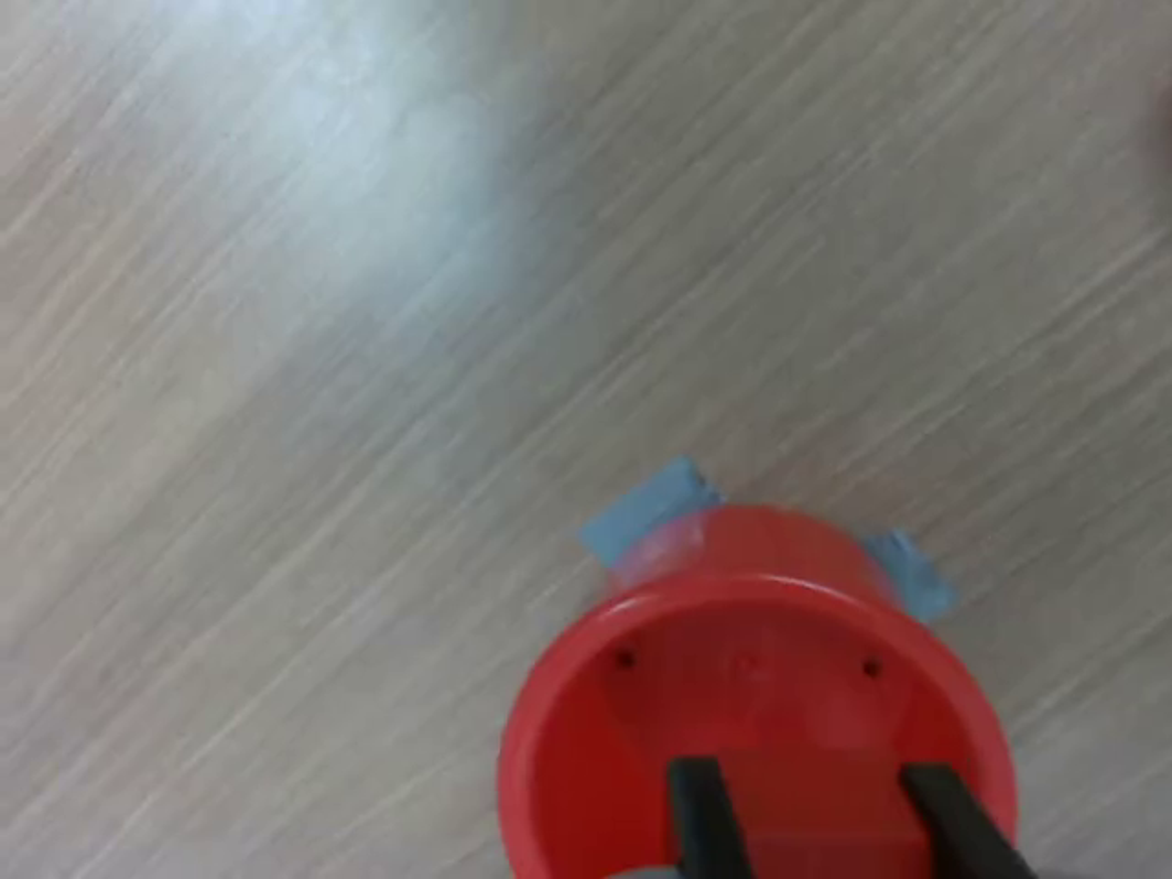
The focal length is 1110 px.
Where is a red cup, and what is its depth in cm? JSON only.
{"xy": [552, 715], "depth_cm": 21.6}
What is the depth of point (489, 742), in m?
0.297
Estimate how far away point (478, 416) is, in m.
0.276
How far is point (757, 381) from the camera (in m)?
0.265
